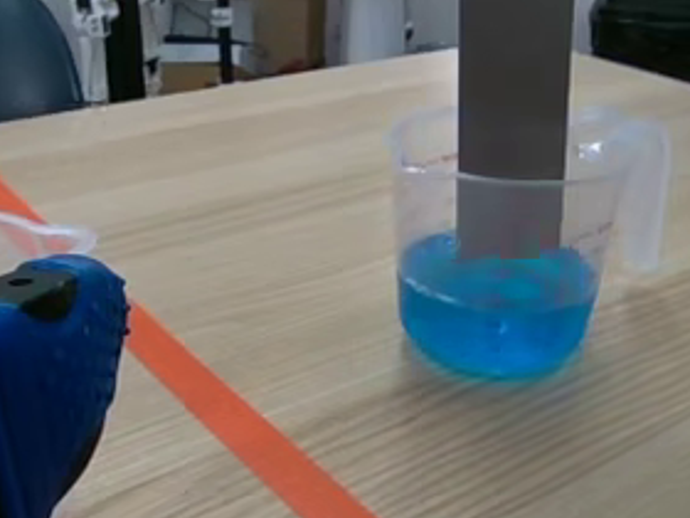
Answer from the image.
### How far off is the surface at x=117, y=445 from whoever took this picture?
A: 32.9 centimetres
B: 70.6 centimetres
C: 151.4 centimetres
A

### What's the depth to the surface at x=518, y=203?
A: 18.8 centimetres
B: 32.8 centimetres
B

### is the camera less than 400 centimetres away from the surface at x=176, y=67
A: No
B: Yes
B

### Between the surface at x=331, y=48 and the surface at x=560, y=316, which is at greater depth?
A: the surface at x=331, y=48
B: the surface at x=560, y=316
A

### Where along the depth axis is the surface at x=232, y=127, counting from the camera?
A: 23.3 centimetres
B: 65.3 centimetres
C: 39.0 centimetres
D: 109.4 centimetres
B

